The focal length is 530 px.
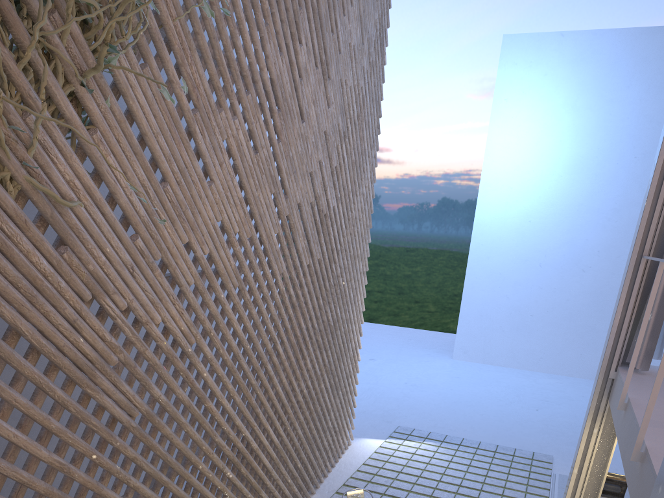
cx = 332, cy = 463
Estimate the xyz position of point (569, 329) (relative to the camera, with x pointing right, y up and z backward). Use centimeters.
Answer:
(363, 205, -814)

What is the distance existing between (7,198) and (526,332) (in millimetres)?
8284

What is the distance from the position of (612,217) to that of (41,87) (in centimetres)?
818

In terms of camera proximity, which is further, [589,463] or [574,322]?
[574,322]

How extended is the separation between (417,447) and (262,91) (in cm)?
346

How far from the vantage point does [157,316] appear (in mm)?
1780

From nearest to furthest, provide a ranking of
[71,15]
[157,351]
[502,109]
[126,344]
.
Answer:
[71,15] < [126,344] < [157,351] < [502,109]

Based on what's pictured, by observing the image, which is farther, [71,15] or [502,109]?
[502,109]

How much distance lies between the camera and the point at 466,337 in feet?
28.8

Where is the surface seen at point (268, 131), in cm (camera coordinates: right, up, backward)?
(-28, 148, -238)

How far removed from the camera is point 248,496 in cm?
285

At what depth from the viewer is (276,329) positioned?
2877 mm

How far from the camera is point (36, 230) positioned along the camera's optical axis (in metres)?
1.27

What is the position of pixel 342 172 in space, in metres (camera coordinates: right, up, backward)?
(0.07, 1.89, -3.46)

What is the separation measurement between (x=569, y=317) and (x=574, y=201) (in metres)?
1.60

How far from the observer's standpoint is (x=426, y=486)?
4411 millimetres

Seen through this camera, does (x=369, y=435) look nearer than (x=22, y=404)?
No

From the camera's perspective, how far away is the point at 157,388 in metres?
1.86

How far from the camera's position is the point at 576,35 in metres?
6.91

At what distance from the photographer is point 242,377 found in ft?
8.83

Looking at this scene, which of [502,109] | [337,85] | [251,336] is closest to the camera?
[251,336]

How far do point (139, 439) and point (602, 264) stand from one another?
25.9ft

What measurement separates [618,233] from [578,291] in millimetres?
877
